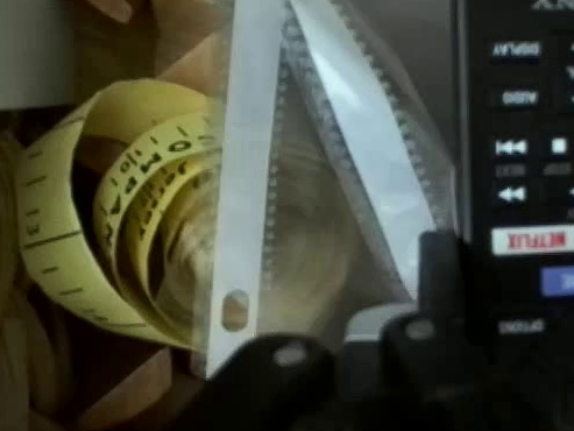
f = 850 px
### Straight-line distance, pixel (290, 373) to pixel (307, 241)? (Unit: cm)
6.3 centimetres.

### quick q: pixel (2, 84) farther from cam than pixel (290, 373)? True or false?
True.

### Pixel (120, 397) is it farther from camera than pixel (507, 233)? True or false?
True.

